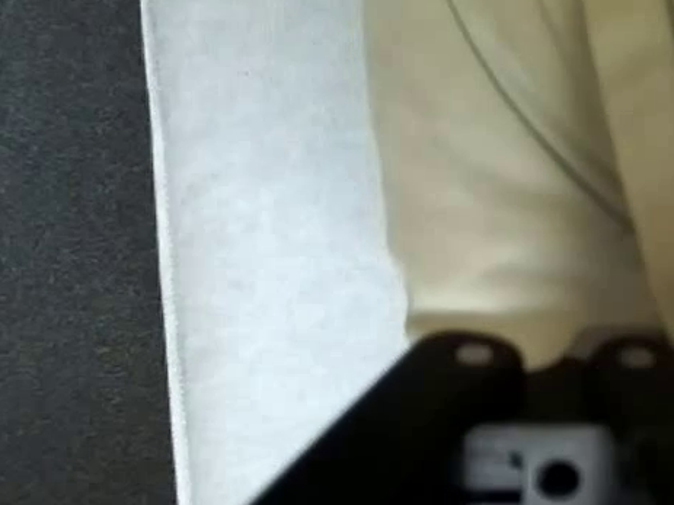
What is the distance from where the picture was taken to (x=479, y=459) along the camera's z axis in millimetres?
108

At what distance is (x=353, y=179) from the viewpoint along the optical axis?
50.1 centimetres

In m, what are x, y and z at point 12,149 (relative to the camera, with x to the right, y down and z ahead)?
(-0.311, -0.103, 1.134)

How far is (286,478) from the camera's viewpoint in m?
0.108

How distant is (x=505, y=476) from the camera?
0.361 feet

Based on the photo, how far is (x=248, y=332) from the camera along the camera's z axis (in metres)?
0.519

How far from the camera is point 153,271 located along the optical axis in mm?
1068

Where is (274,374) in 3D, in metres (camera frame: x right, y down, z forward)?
(-0.027, 0.057, 0.515)

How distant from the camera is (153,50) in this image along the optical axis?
54.7cm

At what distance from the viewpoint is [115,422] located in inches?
42.91

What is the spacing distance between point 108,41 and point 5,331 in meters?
0.302

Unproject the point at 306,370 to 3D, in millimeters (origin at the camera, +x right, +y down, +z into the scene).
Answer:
(-12, 55, 510)

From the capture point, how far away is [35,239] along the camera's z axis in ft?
3.683
